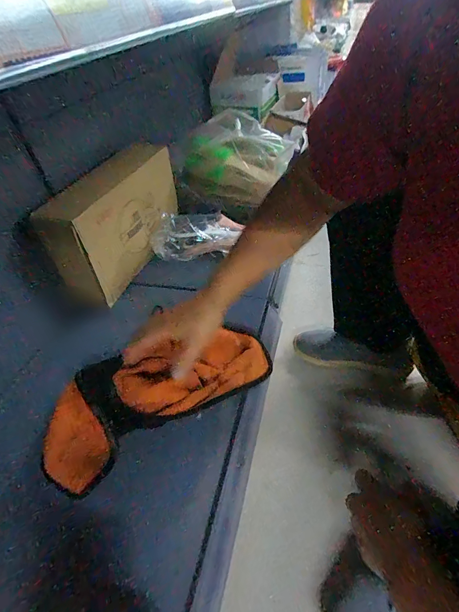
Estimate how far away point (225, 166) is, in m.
0.64
